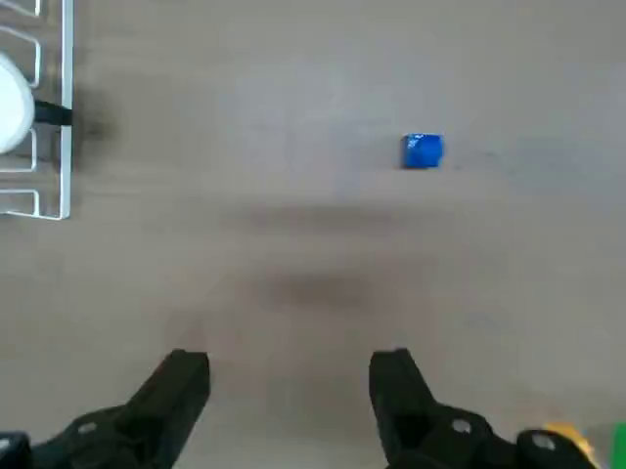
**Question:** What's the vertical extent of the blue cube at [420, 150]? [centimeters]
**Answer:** Its top is 4.4 centimetres up.

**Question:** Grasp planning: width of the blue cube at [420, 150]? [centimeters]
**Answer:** I'd put it at 4.0 centimetres.

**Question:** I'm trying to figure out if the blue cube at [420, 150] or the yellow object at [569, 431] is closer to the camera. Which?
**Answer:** It's the blue cube.

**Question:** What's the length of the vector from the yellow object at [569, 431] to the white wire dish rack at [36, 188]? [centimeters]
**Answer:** About 68.3 centimetres apart.

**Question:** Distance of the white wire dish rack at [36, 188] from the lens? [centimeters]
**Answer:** 40.8 centimetres.

